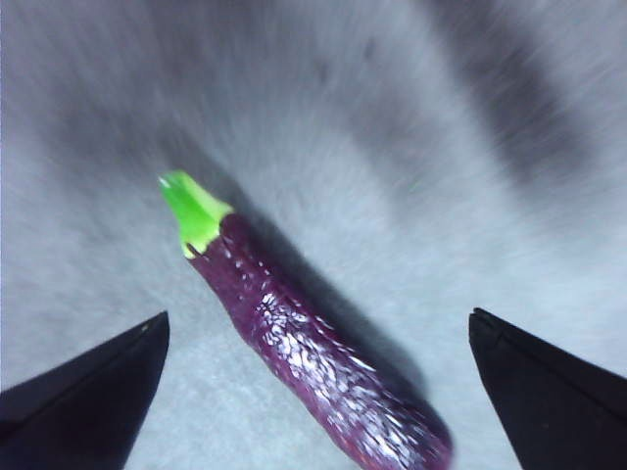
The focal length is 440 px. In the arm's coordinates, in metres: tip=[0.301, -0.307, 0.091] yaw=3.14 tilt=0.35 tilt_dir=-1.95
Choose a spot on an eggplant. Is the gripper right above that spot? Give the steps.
Eggplant: at (366, 410)
Where the gripper would land: (302, 292)
Gap right in the picture ~ 0.026 m
Gap up in the picture ~ -0.051 m
Picture right, in the arm's axes = (cos(yaw), sin(yaw)) = (cos(3.14), sin(3.14)) = (-1.000, 0.002)
Picture up, in the arm's axes = (-sin(yaw), cos(yaw)) = (-0.002, -1.000)
Move = gap right * picture right + gap up * picture up = 0.026 * (-1.000, 0.002) + (-0.051) * (-0.002, -1.000) = (-0.026, 0.051) m
Goal = tip + move = (0.301, -0.307) + (-0.026, 0.051) = (0.275, -0.256) m
Distance to move = sqrt((-0.026)**2 + 0.051**2) = 0.057 m
Lined up (within 0.02 m)? 0.057 >= 0.02, so no
